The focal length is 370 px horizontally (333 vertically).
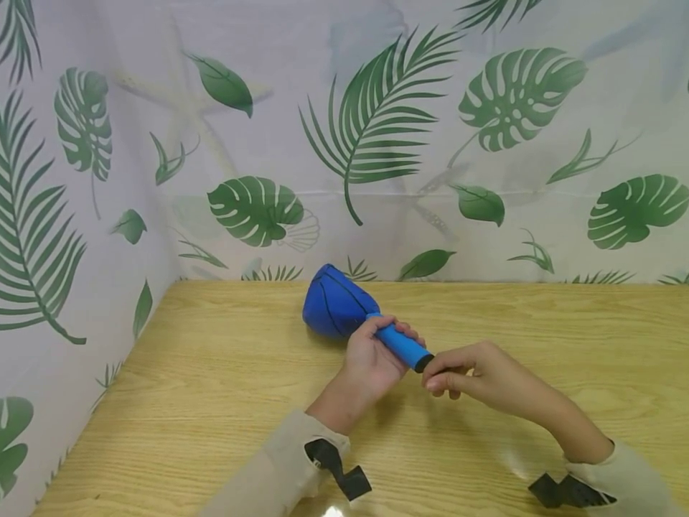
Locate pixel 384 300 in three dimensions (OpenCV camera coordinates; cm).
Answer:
(6.9, 8.1, 64.4)

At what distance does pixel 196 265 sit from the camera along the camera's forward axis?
0.696 meters

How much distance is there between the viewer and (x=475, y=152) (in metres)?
0.504

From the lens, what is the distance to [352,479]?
35.6cm

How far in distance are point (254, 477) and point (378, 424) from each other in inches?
6.97

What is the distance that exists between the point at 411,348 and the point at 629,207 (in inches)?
16.23

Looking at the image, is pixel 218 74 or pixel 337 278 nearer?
pixel 218 74

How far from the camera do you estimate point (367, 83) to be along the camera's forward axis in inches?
17.78

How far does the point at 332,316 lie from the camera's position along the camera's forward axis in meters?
0.517

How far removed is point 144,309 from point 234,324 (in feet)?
0.476

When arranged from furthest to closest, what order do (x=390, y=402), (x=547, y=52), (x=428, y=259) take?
(x=428, y=259) > (x=390, y=402) > (x=547, y=52)

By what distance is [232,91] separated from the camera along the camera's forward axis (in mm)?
464

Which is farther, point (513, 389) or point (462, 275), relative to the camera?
point (462, 275)

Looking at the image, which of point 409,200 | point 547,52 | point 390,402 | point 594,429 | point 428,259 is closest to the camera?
point 594,429

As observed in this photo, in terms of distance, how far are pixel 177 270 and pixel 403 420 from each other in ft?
1.622

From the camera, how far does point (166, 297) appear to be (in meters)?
0.685

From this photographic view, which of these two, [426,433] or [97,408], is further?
[97,408]

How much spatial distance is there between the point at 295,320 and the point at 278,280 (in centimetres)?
11.3

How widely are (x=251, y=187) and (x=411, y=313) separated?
1.106 ft

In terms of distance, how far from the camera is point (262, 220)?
605 mm

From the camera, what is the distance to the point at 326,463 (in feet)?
1.212

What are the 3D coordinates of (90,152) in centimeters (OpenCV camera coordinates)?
(-30.0, -13.8, 44.2)

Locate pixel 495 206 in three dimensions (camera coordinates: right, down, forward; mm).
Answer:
(229, -88, 561)
